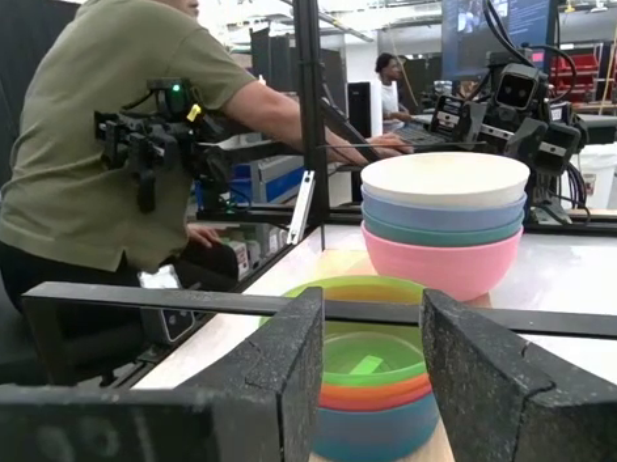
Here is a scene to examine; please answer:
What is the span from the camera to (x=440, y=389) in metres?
0.089

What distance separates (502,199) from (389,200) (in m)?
0.094

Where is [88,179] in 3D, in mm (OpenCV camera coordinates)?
(-337, -78, 665)

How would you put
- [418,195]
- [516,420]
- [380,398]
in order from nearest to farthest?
[516,420] < [380,398] < [418,195]

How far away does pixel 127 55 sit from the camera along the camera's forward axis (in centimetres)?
67.6

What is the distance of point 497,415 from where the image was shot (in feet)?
0.212

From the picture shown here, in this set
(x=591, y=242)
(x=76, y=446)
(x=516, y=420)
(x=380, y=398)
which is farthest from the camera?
(x=591, y=242)

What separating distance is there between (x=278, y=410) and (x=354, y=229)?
0.763 m

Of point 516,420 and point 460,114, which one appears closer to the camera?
point 516,420

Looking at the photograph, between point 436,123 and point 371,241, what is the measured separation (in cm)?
27.6

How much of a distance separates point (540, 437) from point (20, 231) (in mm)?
775

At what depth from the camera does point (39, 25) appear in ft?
7.178

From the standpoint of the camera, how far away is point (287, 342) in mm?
74

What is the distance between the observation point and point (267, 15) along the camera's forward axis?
434.7cm

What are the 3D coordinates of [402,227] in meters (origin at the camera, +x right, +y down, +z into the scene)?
(0.081, -0.003, 0.359)

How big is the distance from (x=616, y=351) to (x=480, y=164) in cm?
22.1

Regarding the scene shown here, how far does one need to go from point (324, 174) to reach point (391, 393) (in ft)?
2.062

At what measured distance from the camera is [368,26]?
4.230 m

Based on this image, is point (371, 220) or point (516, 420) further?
point (371, 220)

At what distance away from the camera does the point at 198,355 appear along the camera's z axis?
43.0 cm

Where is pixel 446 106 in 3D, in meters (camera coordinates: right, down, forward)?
(0.190, -0.172, 0.572)

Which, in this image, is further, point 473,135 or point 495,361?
point 473,135

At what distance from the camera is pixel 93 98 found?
671mm
